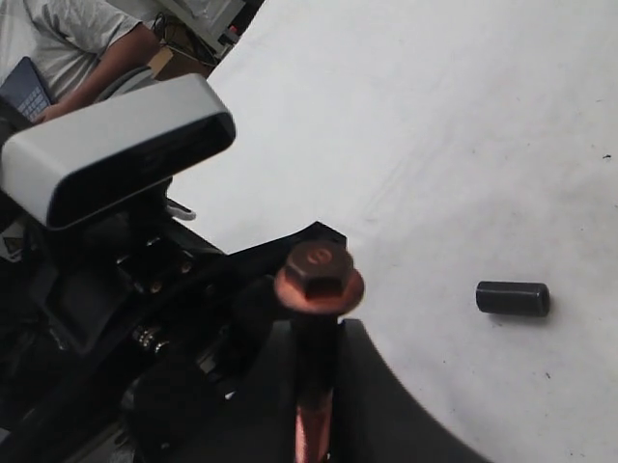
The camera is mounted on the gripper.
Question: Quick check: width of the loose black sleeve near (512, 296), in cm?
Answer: 1.7 cm.

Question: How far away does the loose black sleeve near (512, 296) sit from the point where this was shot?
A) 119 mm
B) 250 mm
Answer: B) 250 mm

